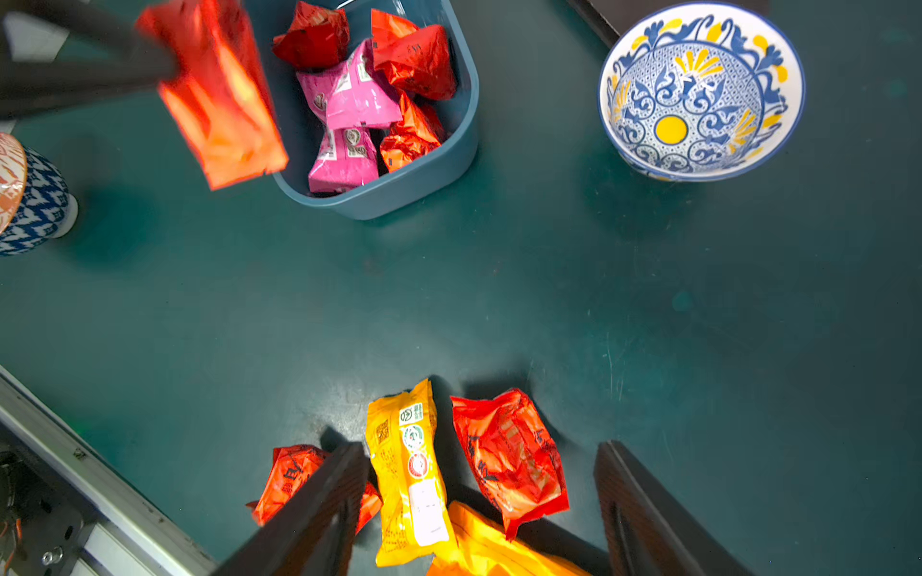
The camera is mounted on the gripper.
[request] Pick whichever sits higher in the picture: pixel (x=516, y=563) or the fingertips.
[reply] the fingertips
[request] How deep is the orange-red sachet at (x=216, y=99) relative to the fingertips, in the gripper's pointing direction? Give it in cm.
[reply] 14 cm
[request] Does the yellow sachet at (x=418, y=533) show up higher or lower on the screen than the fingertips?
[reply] lower
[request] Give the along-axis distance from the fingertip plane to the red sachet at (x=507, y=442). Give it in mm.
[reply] 94 mm
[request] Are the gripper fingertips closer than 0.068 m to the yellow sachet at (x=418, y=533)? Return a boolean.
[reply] false
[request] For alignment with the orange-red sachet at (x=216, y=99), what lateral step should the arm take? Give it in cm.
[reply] left: 14 cm
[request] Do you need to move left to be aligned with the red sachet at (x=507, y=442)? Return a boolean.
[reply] false
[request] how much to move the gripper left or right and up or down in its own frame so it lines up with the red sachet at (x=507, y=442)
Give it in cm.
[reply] right: 3 cm and down: 10 cm
